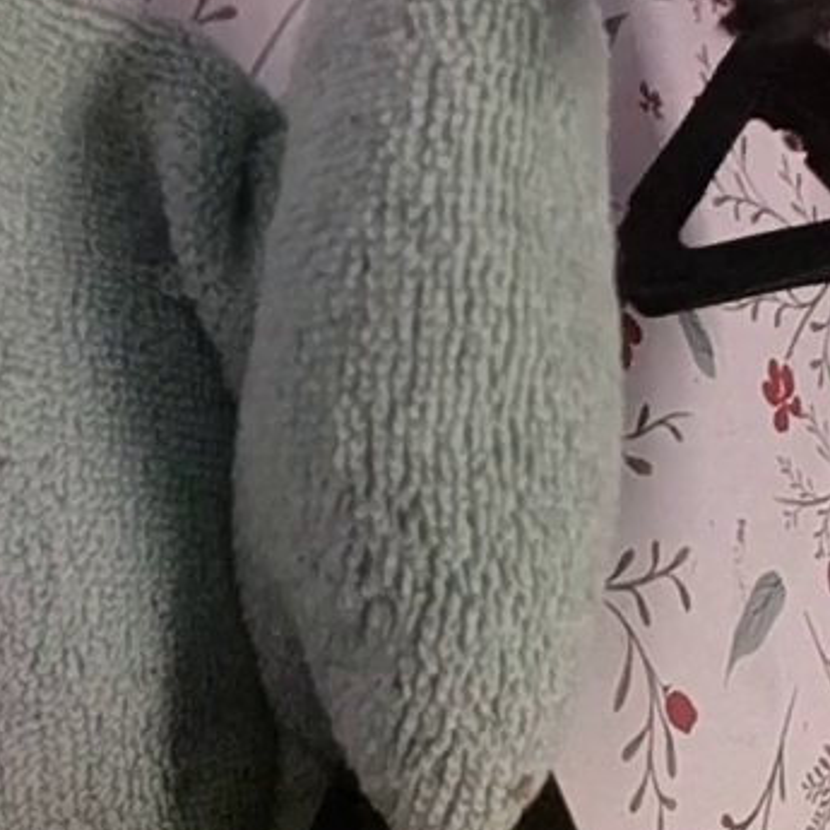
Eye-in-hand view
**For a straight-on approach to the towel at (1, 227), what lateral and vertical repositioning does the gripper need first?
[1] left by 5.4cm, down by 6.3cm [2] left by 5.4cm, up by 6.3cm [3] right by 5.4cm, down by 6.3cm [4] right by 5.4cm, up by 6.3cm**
[2] left by 5.4cm, up by 6.3cm

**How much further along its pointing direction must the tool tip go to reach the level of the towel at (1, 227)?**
2.4cm.

